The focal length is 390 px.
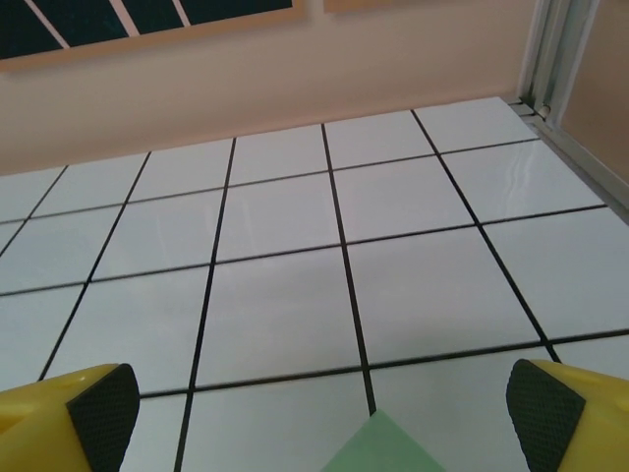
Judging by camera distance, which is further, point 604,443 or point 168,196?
point 168,196

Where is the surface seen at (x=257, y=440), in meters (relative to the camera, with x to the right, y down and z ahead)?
(-0.029, 0.101, 0.196)

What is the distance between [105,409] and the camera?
82mm

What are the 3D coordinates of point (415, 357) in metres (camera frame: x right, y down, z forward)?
(0.057, 0.066, 0.217)

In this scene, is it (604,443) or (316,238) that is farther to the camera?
(316,238)

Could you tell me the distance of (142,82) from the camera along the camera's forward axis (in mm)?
420

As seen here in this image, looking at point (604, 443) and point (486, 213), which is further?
point (486, 213)

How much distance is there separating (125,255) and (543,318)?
30.4cm

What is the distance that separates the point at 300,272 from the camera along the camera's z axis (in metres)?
0.276

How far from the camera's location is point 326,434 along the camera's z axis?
0.636 feet

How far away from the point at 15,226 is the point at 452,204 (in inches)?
15.85

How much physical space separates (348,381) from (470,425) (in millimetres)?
64

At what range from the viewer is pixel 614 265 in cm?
24.4

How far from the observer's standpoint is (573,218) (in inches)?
10.96

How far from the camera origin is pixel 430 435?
0.613 ft

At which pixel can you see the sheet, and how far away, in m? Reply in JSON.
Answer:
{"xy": [385, 449], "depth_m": 0.185}

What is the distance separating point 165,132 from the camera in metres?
0.455

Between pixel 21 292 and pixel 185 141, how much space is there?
9.35 inches
